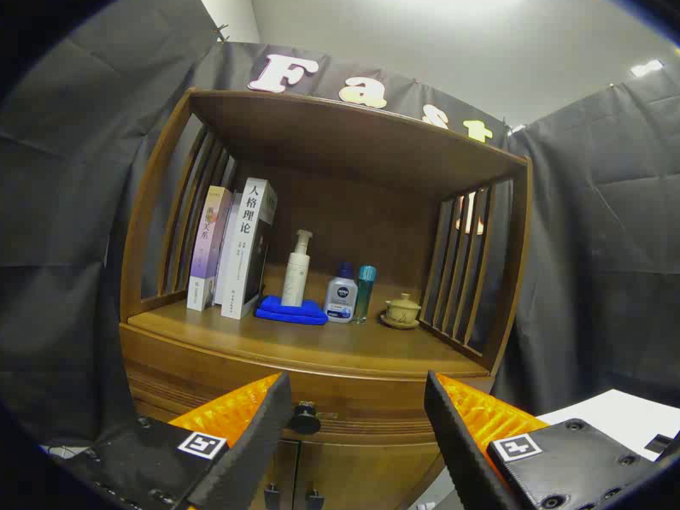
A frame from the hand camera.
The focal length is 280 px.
Determine whether the countertop at (325, 342) is positioned farther from the camera than the white pump bottle at (296, 268). Reply YES or NO. Answer: NO
The small dark round knob at (304, 417) — depth? No need to be exact. Answer: 257 millimeters
Which sits closer to the camera, the small lidded cup at (402, 309) or the folded blue cloth at (290, 311), in this frame? Answer: The folded blue cloth
